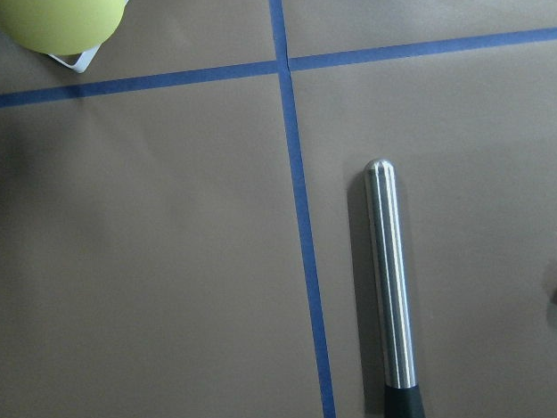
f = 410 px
From where this photo was taken, how far away is the spot at x=187, y=218? about 32 cm
How far off is the spot at x=121, y=326 from the spot at x=186, y=169? about 13 cm
I need to know: is the spot at x=121, y=326 over 55 cm from the camera? nope
Depth reading at the spot at x=81, y=114? about 31 cm
I want to know how far the spot at x=81, y=114 is from the spot at x=187, y=218. about 11 cm
What distance is the spot at x=186, y=169 from the camera at? about 32 cm
How much distance separates the camera from the spot at x=233, y=374? about 33 cm
